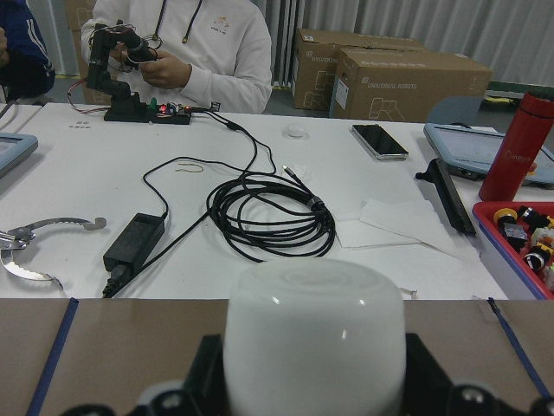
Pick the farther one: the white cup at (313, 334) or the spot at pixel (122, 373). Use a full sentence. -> Depth comparison of the white cup at (313, 334) and the spot at pixel (122, 373): the farther is the spot at pixel (122, 373).
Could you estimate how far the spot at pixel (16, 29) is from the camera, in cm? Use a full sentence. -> The distance from the camera to the spot at pixel (16, 29) is 121.2 centimeters.
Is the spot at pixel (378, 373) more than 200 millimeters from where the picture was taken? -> Nope
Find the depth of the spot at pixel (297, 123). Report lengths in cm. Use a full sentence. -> In camera coordinates, the spot at pixel (297, 123) has a depth of 102.9 centimeters.
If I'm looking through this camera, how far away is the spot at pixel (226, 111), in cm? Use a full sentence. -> The camera is separated from the spot at pixel (226, 111) by 125.6 centimeters.
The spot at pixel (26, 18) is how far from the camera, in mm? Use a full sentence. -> From where the picture was taken, the spot at pixel (26, 18) is about 1253 millimeters away.
